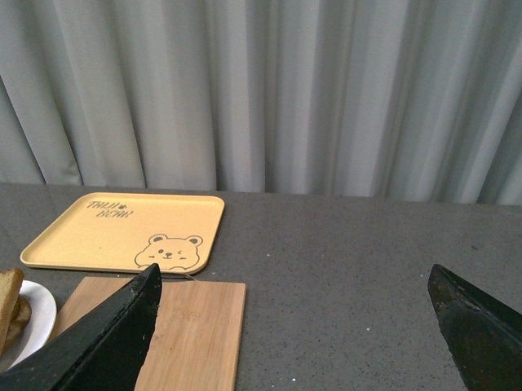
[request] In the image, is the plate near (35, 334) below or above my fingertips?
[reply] below
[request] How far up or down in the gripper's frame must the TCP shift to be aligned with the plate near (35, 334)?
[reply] 27.0 cm down
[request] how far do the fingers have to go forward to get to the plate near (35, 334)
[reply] roughly 18.0 cm
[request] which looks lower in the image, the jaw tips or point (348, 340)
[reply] point (348, 340)
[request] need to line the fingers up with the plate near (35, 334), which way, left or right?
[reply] left
